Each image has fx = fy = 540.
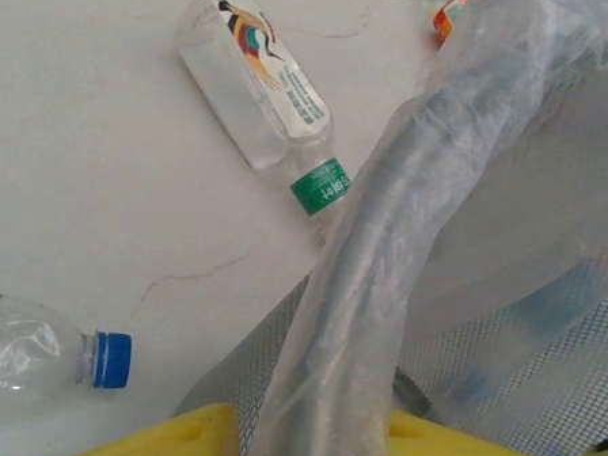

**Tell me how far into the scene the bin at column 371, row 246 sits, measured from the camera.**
84 mm

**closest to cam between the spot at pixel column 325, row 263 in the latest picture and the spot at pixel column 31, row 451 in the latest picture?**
The spot at pixel column 325, row 263 in the latest picture

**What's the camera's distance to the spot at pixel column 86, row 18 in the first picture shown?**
403 mm

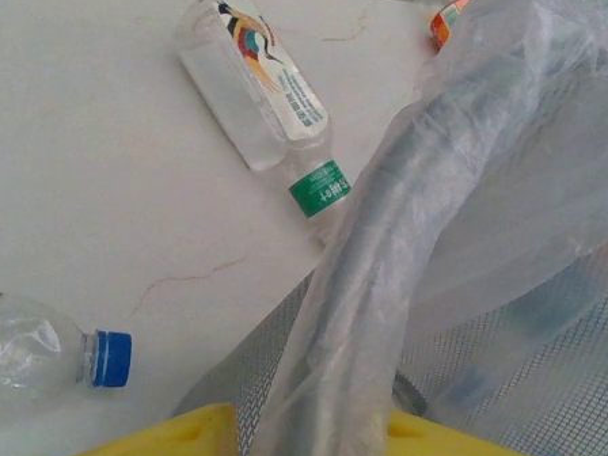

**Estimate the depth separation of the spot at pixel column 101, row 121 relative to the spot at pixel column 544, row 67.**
260 mm

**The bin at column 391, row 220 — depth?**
87 mm

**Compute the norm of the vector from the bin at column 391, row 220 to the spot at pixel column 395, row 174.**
10 mm

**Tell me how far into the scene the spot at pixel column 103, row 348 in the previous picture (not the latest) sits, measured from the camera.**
282 mm

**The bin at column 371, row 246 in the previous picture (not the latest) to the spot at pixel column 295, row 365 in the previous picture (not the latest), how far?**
23 mm

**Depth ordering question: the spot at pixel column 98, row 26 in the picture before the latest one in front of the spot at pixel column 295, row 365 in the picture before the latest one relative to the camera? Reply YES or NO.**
NO

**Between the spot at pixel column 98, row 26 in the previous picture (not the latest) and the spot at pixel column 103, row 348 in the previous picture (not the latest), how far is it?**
257 mm

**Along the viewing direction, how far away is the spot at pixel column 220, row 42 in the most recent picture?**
373 mm

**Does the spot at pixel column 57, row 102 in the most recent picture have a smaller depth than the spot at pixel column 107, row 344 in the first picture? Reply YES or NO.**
NO

